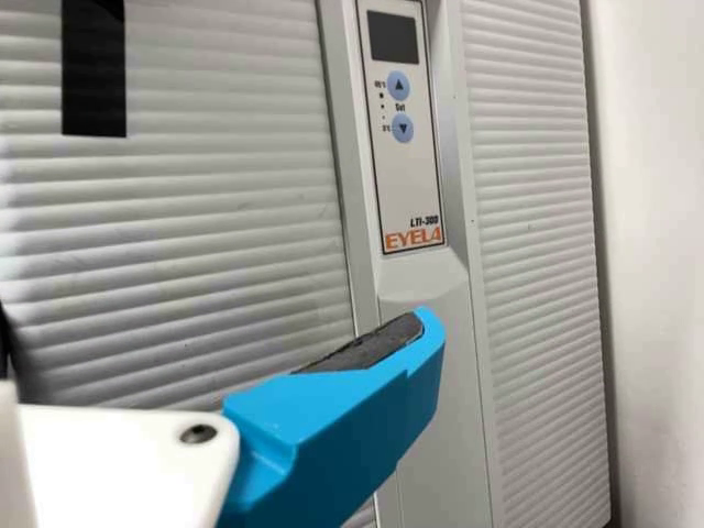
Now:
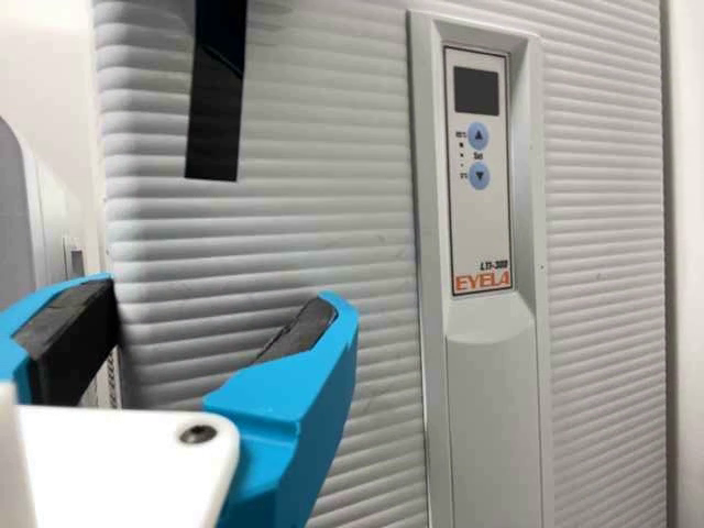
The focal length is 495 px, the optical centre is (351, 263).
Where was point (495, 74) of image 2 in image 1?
[412, 19]
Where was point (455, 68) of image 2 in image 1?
[369, 13]
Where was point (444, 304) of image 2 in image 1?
[375, 263]
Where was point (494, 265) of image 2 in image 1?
[424, 221]
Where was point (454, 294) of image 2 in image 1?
[385, 252]
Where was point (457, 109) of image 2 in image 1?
[373, 57]
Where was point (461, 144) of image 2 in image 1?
[381, 95]
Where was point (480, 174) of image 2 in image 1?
[403, 126]
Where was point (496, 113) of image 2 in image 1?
[416, 61]
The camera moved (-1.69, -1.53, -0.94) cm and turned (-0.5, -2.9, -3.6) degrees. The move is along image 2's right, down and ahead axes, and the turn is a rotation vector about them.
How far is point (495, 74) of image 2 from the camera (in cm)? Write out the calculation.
In image 1: (412, 19)
Lens distortion: small
Without the rotation = (412, 19) rotated by (0.5, 2.9, 3.6) degrees = (454, 17)
Disparity in y = 17 − 74 = -57 px
Pixels from centre = 17 − 263 = -246 px
Depth = (focal length × move down − pixels from centre × move ahead) / disparity = (495 × (-1.53) − (-246) × (-0.94)) / (-57) = (-757.35 − 231.24) / (-57) = -988.59 / (-57) = 17.3 cm
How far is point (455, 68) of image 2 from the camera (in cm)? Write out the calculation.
In image 1: (369, 13)
Lens distortion: small
Without the rotation = (369, 13) rotated by (0.5, 2.9, 3.6) degrees = (410, 9)
Disparity in y = 9 − 68 = -59 px
Pixels from centre = 9 − 263 = -254 px
Depth = (focal length × move down − pixels from centre × move ahead) / disparity = (495 × (-1.53) − (-254) × (-0.94)) / (-59) = (-757.35 − 238.76) / (-59) = -996.11 / (-59) = 16.9 cm
